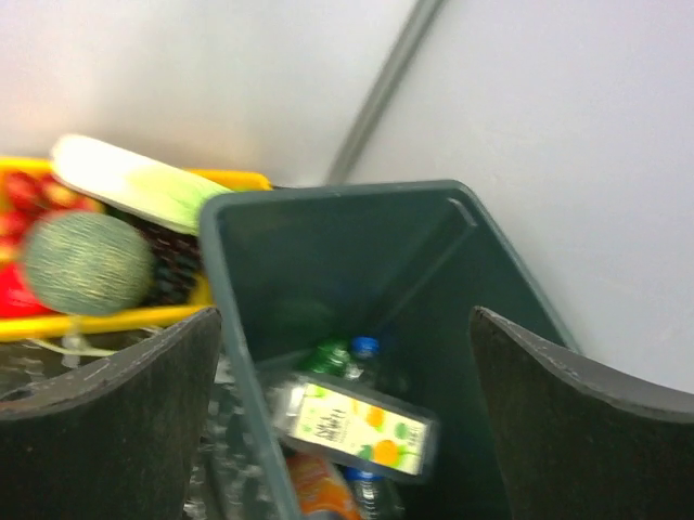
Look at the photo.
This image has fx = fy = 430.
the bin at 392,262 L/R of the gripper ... right
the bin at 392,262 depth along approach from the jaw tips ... 0.234 m
